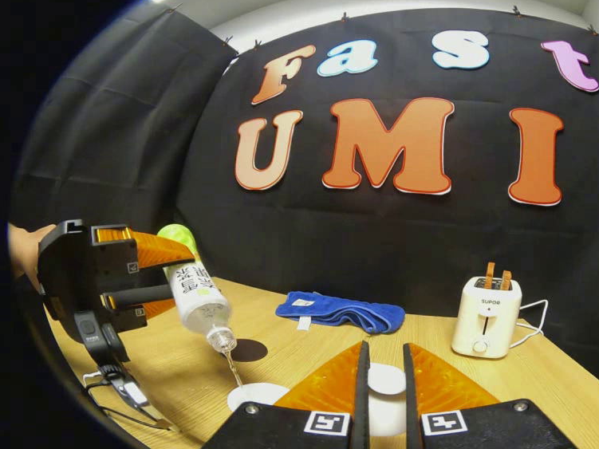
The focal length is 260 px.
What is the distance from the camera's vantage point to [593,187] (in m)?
0.267

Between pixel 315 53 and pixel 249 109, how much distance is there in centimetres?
37.6

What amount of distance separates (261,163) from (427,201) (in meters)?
0.572

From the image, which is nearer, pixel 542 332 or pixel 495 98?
pixel 542 332

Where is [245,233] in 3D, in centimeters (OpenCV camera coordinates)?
(-19.4, 3.3, 88.1)

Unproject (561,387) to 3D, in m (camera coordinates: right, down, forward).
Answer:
(0.353, 0.294, 0.134)

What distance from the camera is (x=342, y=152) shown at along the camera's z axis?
68.7 cm

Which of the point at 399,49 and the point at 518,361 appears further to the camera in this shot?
the point at 399,49

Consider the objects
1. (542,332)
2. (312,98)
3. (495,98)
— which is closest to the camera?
(542,332)

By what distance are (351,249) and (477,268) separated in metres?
0.339

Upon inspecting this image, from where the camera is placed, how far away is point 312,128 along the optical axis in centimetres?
75.4

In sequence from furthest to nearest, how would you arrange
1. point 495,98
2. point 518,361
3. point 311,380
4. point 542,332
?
point 495,98
point 542,332
point 518,361
point 311,380

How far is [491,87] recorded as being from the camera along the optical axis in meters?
0.436

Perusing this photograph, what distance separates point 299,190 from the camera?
76.2 cm

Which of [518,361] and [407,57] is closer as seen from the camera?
[518,361]

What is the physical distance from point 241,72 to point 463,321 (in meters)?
1.495

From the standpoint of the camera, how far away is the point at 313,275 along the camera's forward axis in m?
0.744

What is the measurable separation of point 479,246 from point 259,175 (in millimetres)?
715

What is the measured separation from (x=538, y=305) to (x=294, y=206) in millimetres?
757

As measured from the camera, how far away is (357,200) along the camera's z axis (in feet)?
2.163

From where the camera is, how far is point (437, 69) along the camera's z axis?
0.533 m

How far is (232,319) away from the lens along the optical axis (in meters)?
0.606

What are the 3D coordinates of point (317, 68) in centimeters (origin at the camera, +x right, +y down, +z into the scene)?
(1.0, -66.2, 79.3)
